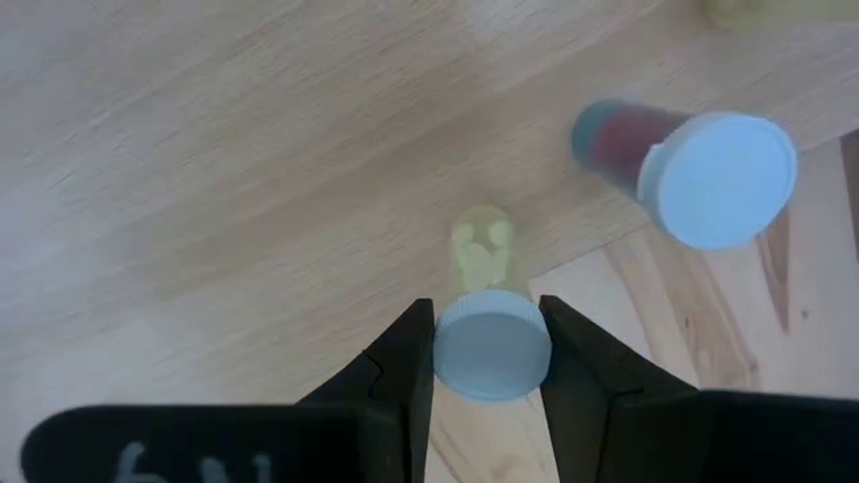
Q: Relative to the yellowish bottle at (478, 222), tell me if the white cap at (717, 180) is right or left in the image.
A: right
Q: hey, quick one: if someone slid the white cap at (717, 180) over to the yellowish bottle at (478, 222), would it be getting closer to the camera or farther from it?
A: farther
